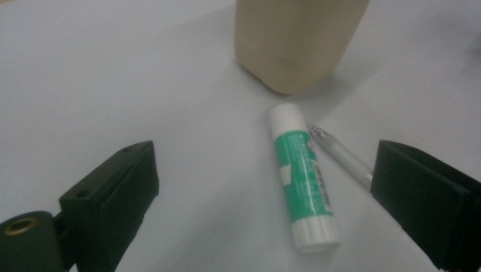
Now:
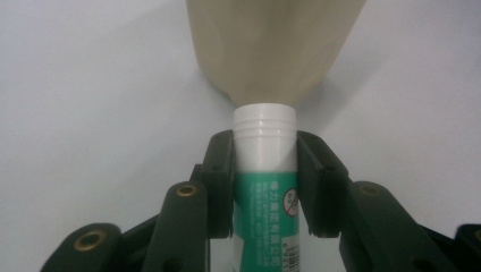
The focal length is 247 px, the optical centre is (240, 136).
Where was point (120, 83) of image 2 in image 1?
[174, 64]
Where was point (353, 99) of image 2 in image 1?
[356, 88]
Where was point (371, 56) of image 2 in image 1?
[370, 61]
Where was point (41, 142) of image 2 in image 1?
[113, 98]
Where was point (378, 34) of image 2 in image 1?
[375, 47]
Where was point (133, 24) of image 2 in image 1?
[183, 26]
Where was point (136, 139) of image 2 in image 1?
[188, 102]
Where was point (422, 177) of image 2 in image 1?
[412, 144]
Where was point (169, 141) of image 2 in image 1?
[213, 105]
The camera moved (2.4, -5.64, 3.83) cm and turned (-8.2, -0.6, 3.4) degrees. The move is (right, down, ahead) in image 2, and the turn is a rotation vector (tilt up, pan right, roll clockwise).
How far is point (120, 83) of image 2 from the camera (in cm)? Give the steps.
In image 1: (174, 64)
Lens distortion: small
Without the rotation = (174, 64) rotated by (8.2, 0.6, -3.4) degrees = (168, 28)
Shift in y = 28 - 83 = -55 px
Pixels from centre = 28 - 136 = -108 px
Depth = (focal length × move down - pixels from centre × move ahead) / shift = (247 × (-5.64) - (-108) × 3.83) / (-55) = (-1393.08 - (-413.64)) / (-55) = -979.44 / (-55) = 17.8 cm
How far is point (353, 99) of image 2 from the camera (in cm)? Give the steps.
In image 1: (356, 88)
Lens distortion: small
Without the rotation = (356, 88) rotated by (8.2, 0.6, -3.4) degrees = (360, 42)
Shift in y = 42 - 99 = -57 px
Pixels from centre = 42 - 136 = -94 px
Depth = (focal length × move down - pixels from centre × move ahead) / shift = (247 × (-5.64) - (-94) × 3.83) / (-57) = (-1393.08 - (-360.02)) / (-57) = -1033.06 / (-57) = 18.1 cm
